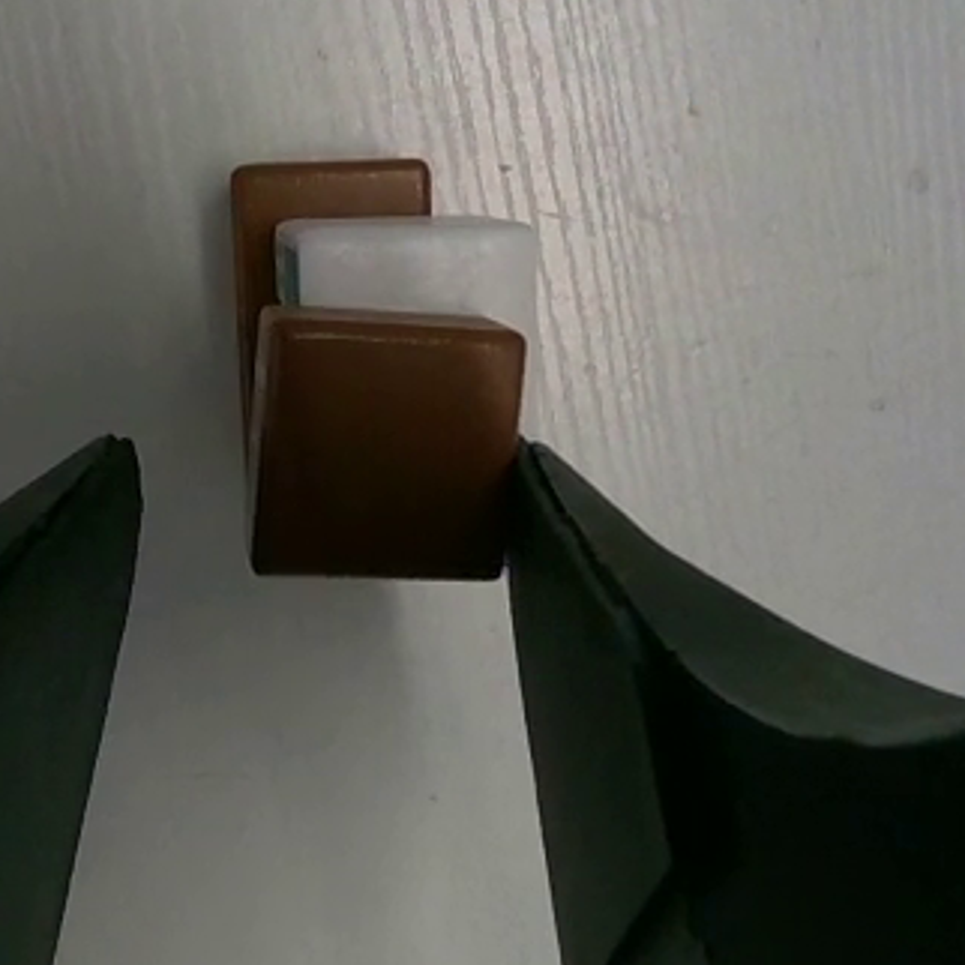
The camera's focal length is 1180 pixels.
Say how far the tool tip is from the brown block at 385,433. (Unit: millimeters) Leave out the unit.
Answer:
16
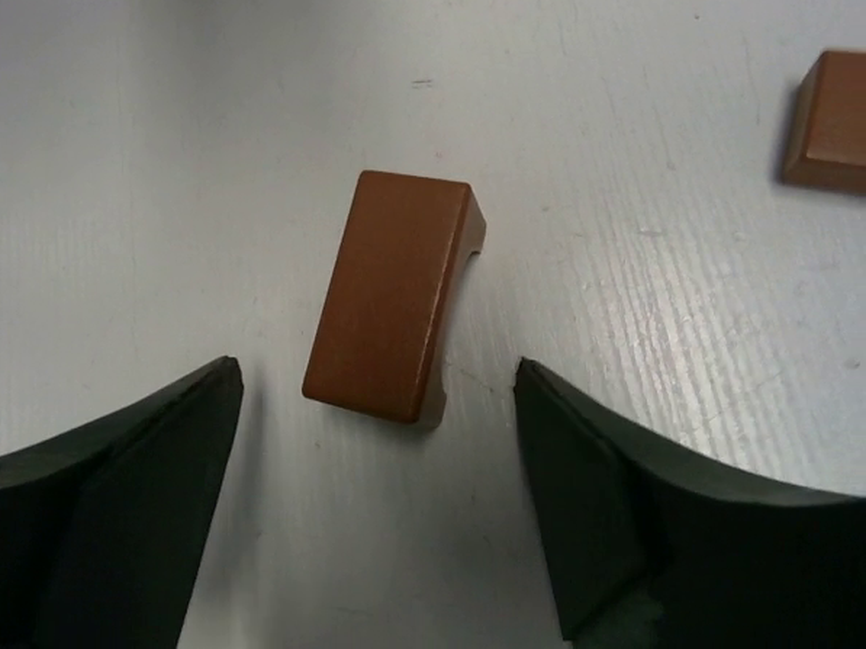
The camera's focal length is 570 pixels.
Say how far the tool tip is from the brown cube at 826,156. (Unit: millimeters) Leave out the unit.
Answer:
118
